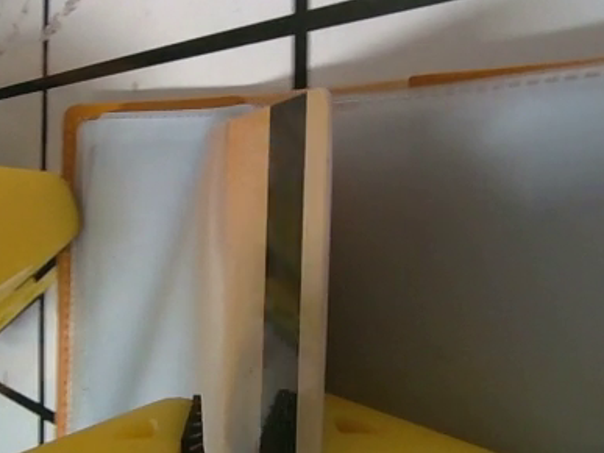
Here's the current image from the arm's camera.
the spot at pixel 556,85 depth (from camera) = 3.4 in
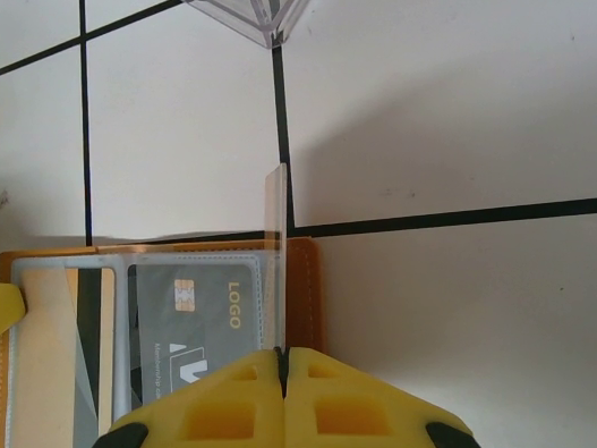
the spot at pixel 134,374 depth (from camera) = 6.5 in
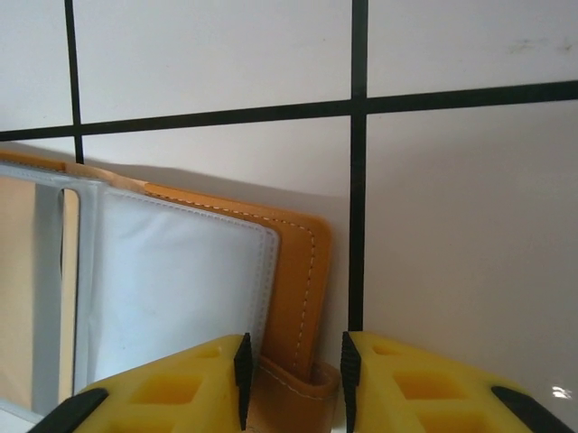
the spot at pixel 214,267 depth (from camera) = 3.9 in
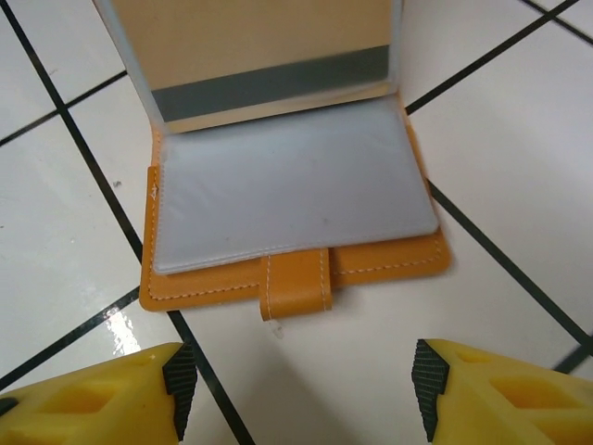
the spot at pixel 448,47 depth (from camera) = 6.3 in
